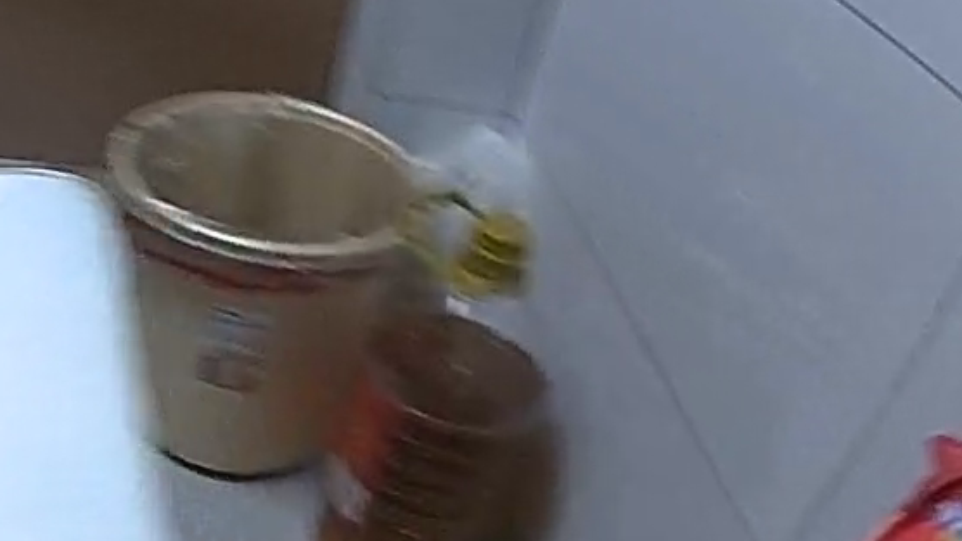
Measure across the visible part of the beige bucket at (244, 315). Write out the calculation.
Actual span ≈ 35.7 cm
Edges: (249, 90), (314, 464)
Span in the image = √((314 - 249)² + (464 - 90)²) = 380 px
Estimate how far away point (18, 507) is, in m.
0.32
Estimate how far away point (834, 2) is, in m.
0.53
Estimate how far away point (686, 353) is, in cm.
69.8
